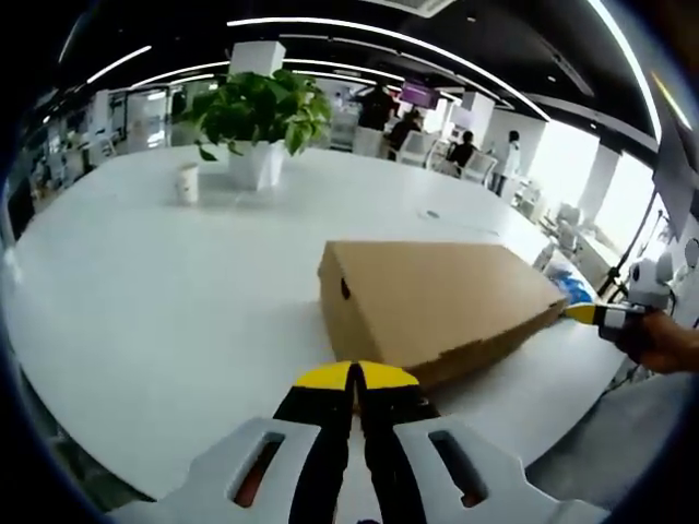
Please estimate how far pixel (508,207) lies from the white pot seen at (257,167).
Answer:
roughly 44.4 inches
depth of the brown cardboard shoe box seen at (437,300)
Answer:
About 6.8 inches from the camera.
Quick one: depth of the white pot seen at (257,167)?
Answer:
Roughly 18.6 inches from the viewpoint.
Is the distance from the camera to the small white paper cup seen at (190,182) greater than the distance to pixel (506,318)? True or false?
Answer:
True
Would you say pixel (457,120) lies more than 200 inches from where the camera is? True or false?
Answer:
False
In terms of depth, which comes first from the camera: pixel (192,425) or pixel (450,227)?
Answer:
It looks like pixel (192,425) is nearer.
